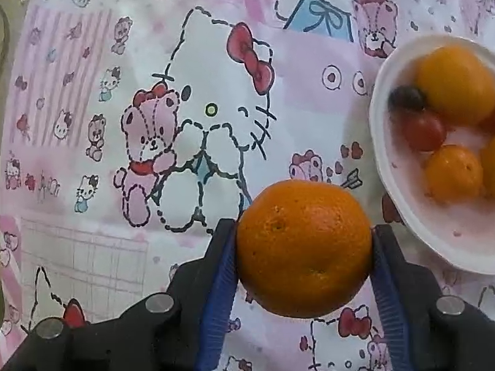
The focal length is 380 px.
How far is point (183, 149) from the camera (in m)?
0.207
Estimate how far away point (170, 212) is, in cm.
19.6
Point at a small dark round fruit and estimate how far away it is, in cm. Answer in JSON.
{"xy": [405, 97], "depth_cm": 26.5}
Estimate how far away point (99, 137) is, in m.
0.210
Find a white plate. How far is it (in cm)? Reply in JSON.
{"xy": [490, 238], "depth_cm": 26.2}
